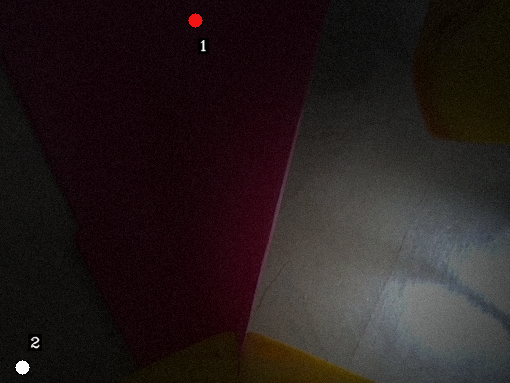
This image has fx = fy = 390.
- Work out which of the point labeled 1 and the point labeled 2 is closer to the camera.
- the point labeled 2
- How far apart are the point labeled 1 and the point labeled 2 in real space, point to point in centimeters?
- 8.9 cm
